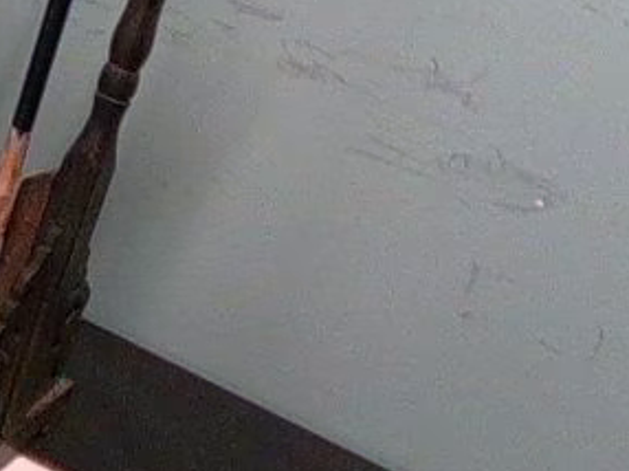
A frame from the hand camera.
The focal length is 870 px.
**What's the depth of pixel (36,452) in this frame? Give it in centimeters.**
Around 34.0 cm.

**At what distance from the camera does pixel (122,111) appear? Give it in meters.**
Around 0.271 m.

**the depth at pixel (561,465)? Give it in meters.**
Around 0.433 m.

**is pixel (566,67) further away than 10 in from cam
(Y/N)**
Y.

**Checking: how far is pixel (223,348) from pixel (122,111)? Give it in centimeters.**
Around 19.5 cm.

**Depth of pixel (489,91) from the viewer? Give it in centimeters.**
Around 39.4 cm.

